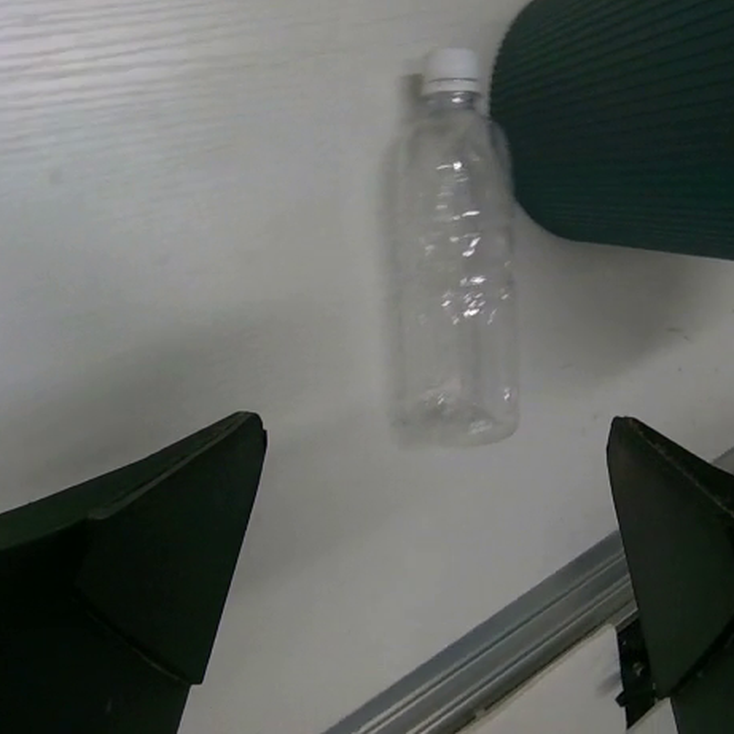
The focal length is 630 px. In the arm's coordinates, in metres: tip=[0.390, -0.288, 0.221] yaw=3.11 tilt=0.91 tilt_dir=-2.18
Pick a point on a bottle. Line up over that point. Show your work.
Bottle: pixel (457, 387)
Spot straight below the gripper: (216, 336)
Error right in the image ≈ 0.145 m
Error up in the image ≈ -0.043 m
Image right, in the arm's axes = (cos(yaw), sin(yaw)) = (cos(3.11), sin(3.11)) = (-1.000, 0.032)
Image up, in the arm's axes = (-sin(yaw), cos(yaw)) = (-0.032, -1.000)
Move = error right × image right + error up × image up = 0.145 × (-1.000, 0.032) + (-0.043) × (-0.032, -1.000) = (-0.144, 0.048) m
New position = tip + move = (0.390, -0.288) + (-0.144, 0.048) = (0.246, -0.240) m
Distance to move = √((-0.144)² + 0.048²) = 0.152 m
Lined up to begin with (within 0.02 m)? 0.152 ≥ 0.02, so no
